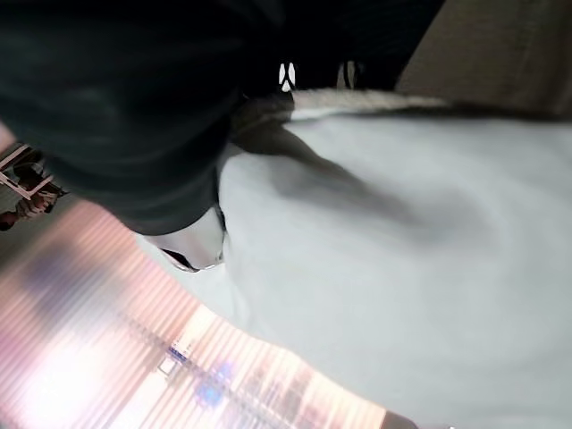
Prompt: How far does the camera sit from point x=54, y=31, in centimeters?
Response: The camera is 9 centimeters from point x=54, y=31.

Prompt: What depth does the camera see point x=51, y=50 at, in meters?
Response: It's 0.09 meters away.

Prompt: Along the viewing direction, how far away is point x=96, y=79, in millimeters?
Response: Approximately 101 millimeters.

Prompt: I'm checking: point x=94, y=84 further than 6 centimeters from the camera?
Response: Yep

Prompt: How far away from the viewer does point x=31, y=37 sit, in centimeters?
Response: It's 9 centimeters away.

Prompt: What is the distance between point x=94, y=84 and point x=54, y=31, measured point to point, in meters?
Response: 0.02 meters

